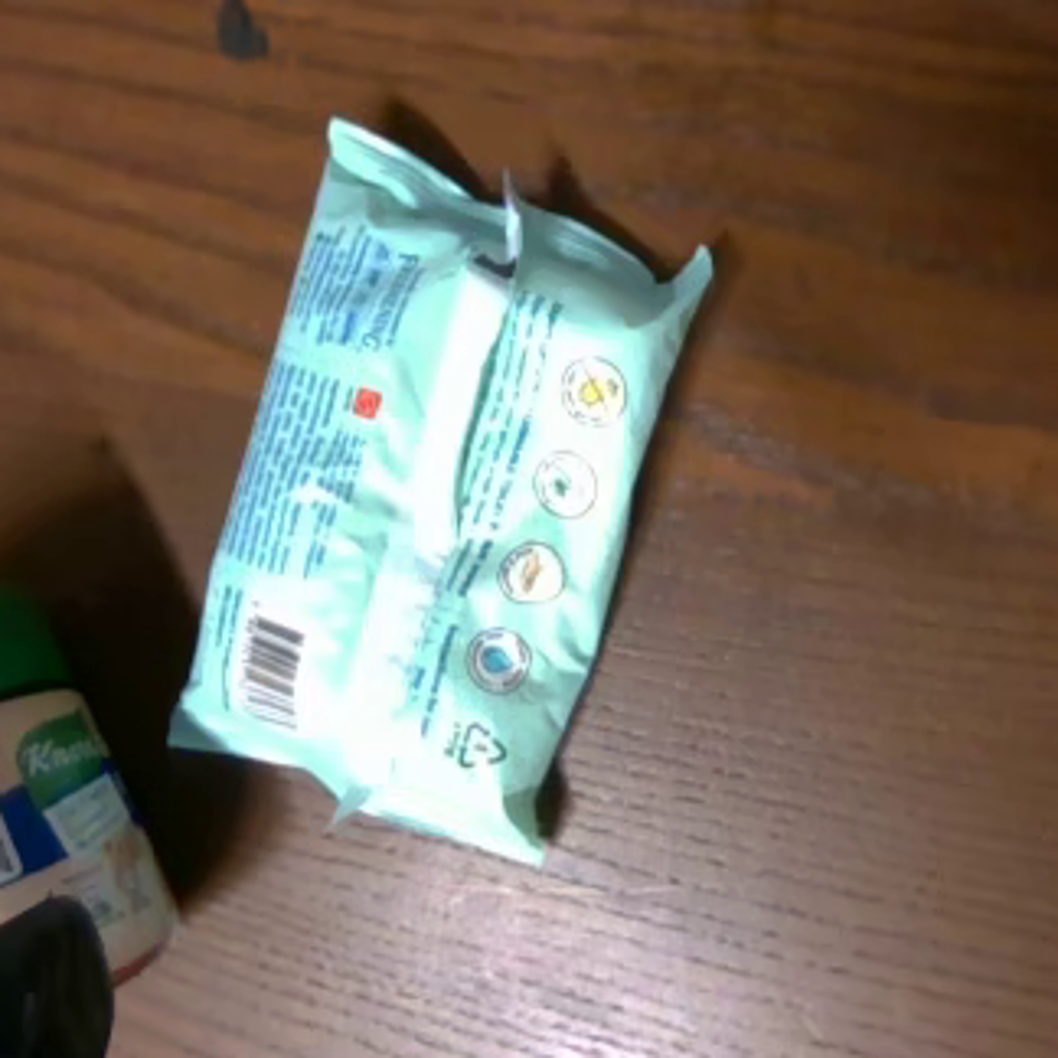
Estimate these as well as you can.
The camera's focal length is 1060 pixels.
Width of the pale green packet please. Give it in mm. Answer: 75 millimeters
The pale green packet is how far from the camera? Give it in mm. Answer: 195 millimeters
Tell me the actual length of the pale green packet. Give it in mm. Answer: 127 millimeters
